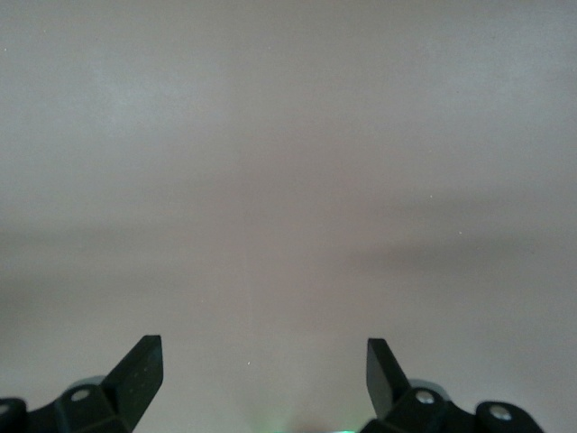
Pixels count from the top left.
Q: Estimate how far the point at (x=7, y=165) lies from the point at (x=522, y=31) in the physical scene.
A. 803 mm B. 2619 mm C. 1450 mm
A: A.
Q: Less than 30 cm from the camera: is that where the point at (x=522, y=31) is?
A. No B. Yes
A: A.
